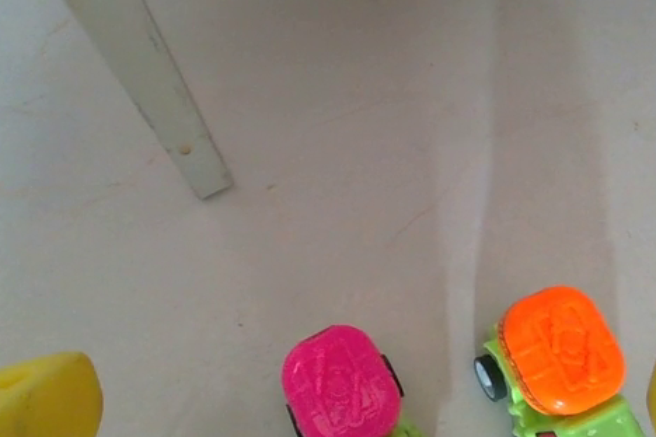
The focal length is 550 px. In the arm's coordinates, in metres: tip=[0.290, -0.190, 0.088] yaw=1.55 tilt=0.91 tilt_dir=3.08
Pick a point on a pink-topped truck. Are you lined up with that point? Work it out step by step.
Pink-topped truck: at (344, 392)
Where the gripper would land if lowered straight down: (363, 397)
Gap right in the picture ≈ -0.004 m
Gap up in the picture ≈ 0.001 m
Picture right, in the arm's axes = (cos(yaw), sin(yaw)) = (cos(1.55), sin(1.55)) = (0.021, 1.000)
Picture up, in the arm's axes = (-sin(yaw), cos(yaw)) = (-1.000, 0.021)
Move = gap right × picture right + gap up × picture up = -0.004 × (0.021, 1.000) + 0.001 × (-1.000, 0.021) = (-0.001, -0.004) m
Goal = tip + move = (0.290, -0.190) + (-0.001, -0.004) = (0.289, -0.194) m
Length of the move = √((-0.001)² + (-0.004)²) = 0.004 m
Lined up (within 0.02 m)? 0.004 < 0.02, so yes
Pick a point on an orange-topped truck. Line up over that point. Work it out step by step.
Orange-topped truck: at (562, 356)
Where the gripper would land if lowered straight down: (363, 397)
Gap right in the picture ≈ 0.049 m
Gap up in the picture ≈ 0.009 m
Picture right, in the arm's axes = (cos(yaw), sin(yaw)) = (cos(1.55), sin(1.55)) = (0.021, 1.000)
Picture up, in the arm's axes = (-sin(yaw), cos(yaw)) = (-1.000, 0.021)
Move = gap right × picture right + gap up × picture up = 0.049 × (0.021, 1.000) + 0.009 × (-1.000, 0.021) = (-0.008, 0.049) m
Goal = tip + move = (0.290, -0.190) + (-0.008, 0.049) = (0.282, -0.141) m
Length of the move = √((-0.008)² + 0.049²) = 0.050 m
Lined up to begin with (within 0.02 m)? 0.050 ≥ 0.02, so no
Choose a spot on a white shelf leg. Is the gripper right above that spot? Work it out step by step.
White shelf leg: at (124, 21)
Where the gripper would land if lowered straight down: (363, 397)
Gap right in the picture ≈ -0.048 m
Gap up in the picture ≈ 0.064 m
Picture right, in the arm's axes = (cos(yaw), sin(yaw)) = (cos(1.55), sin(1.55)) = (0.021, 1.000)
Picture up, in the arm's axes = (-sin(yaw), cos(yaw)) = (-1.000, 0.021)
Move = gap right × picture right + gap up × picture up = -0.048 × (0.021, 1.000) + 0.064 × (-1.000, 0.021) = (-0.065, -0.047) m
Goal = tip + move = (0.290, -0.190) + (-0.065, -0.047) = (0.225, -0.237) m
Length of the move = √((-0.065)² + (-0.047)²) = 0.080 m
Lined up (within 0.02 m)? 0.080 ≥ 0.02, so no
